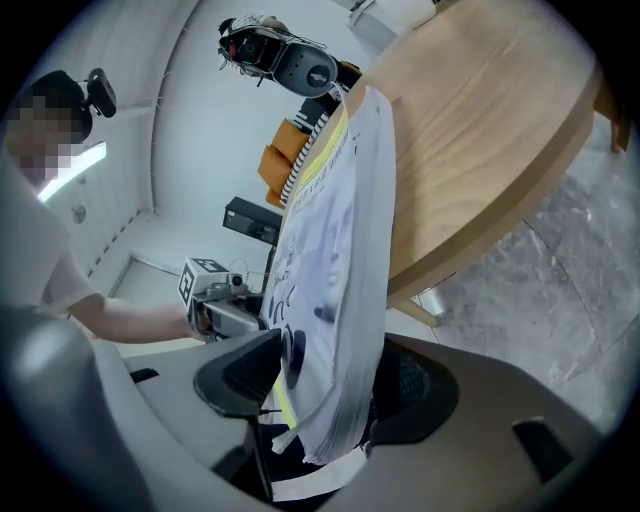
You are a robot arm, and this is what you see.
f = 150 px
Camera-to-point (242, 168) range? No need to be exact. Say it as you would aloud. One hundred ninety centimetres
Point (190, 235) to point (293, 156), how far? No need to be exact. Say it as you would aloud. Two hundred thirty-eight centimetres
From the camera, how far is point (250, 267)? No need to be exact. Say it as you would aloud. Two hundred eighty centimetres
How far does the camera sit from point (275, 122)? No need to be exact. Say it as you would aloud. One hundred fifty-one centimetres
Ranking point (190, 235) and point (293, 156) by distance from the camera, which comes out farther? Point (190, 235)
